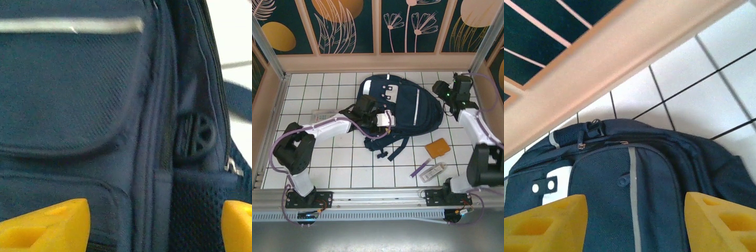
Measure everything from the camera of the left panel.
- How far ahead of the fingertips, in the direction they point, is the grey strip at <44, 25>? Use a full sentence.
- The grey strip at <44, 25> lies ahead of the gripper tips, along the gripper axis, by 15.2 centimeters.
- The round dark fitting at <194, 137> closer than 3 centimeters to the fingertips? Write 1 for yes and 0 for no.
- 0
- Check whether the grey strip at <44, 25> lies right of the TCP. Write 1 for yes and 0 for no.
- 0
